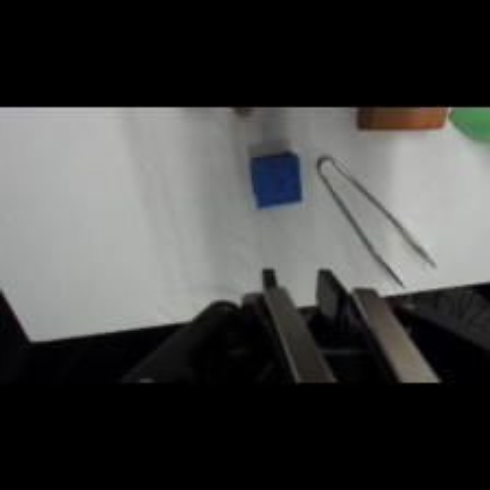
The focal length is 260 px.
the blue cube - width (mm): 53
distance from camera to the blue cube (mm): 319
